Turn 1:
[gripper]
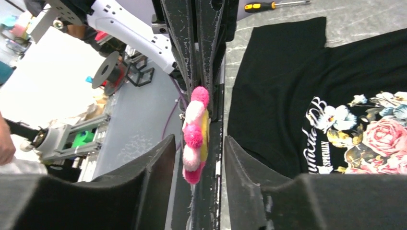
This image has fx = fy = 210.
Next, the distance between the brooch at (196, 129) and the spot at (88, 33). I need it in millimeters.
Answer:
1498 millimetres
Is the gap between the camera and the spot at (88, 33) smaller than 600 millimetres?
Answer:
No
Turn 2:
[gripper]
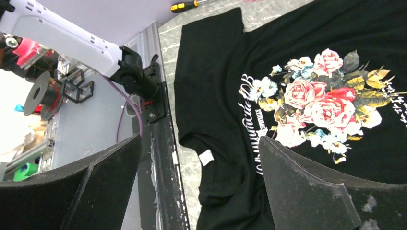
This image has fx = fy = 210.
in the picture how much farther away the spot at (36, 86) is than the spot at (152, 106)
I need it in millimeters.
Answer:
288 millimetres
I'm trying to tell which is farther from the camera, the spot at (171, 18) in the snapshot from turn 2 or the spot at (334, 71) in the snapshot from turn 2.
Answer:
The spot at (171, 18) in the snapshot from turn 2
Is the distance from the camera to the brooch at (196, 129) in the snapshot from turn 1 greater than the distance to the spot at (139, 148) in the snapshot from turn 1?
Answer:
No
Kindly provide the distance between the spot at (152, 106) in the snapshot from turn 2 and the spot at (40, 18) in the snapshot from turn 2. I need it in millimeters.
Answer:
298 millimetres
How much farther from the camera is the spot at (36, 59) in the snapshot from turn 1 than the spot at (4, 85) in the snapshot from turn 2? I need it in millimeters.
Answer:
1048 millimetres
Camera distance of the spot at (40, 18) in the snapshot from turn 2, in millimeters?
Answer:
358 millimetres
